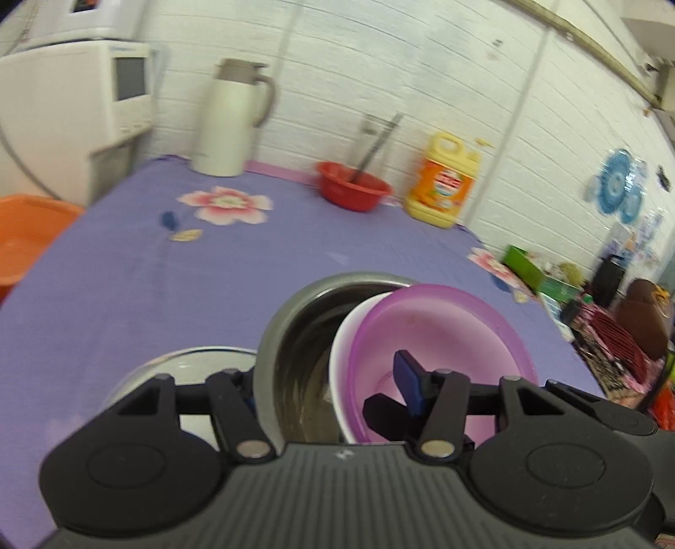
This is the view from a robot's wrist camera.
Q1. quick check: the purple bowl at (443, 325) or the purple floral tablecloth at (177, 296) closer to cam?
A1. purple bowl

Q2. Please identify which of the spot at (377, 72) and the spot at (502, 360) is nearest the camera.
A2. spot at (502, 360)

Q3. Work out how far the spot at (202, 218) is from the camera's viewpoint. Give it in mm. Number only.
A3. 434

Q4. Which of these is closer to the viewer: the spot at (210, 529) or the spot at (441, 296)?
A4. spot at (210, 529)

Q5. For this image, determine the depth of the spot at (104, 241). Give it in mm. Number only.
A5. 310

